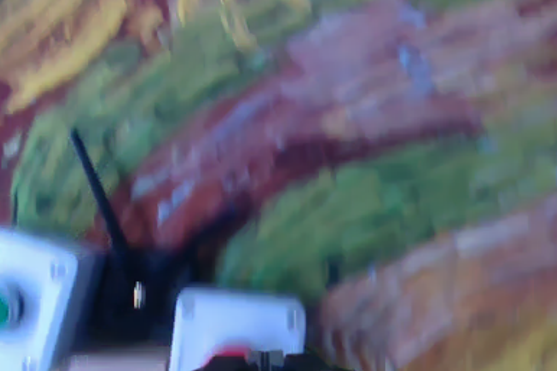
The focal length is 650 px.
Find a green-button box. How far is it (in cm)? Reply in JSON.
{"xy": [0, 308], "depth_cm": 34.1}
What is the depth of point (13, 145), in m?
0.429
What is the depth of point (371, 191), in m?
0.425
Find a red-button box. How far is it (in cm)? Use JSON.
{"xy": [237, 326], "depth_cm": 35.5}
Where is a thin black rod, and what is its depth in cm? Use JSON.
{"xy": [93, 182], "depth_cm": 42.3}
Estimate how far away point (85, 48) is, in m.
0.431
